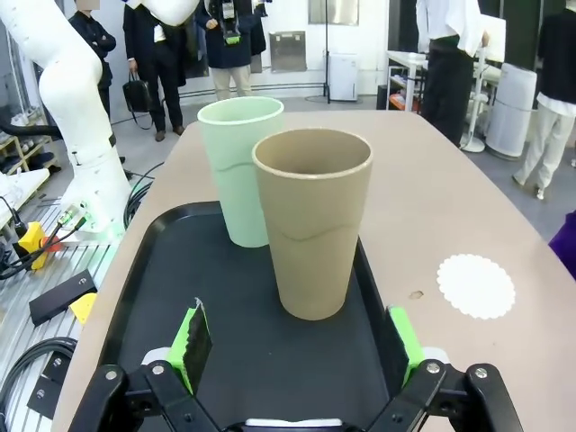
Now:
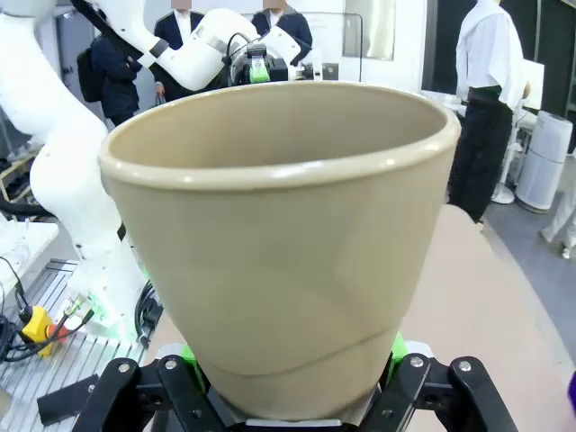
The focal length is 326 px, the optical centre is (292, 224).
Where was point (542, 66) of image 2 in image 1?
[503, 21]
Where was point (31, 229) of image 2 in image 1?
[23, 176]
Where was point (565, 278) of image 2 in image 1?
[539, 216]
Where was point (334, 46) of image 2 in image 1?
[300, 14]
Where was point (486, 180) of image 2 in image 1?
[451, 124]
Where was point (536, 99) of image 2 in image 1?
[499, 52]
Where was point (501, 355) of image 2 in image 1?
[456, 197]
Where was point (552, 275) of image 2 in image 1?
[525, 213]
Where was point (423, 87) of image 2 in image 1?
[389, 48]
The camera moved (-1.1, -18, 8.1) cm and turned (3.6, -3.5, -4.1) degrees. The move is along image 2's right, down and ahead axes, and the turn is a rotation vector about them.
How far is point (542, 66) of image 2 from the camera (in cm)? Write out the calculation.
Match in image 1: (503, 21)
Lens distortion: too large to triangulate
Depth by eye: about 191.0 cm
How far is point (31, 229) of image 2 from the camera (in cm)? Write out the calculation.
Match in image 1: (23, 176)
Lens distortion: too large to triangulate
Depth by eye: about 77.0 cm
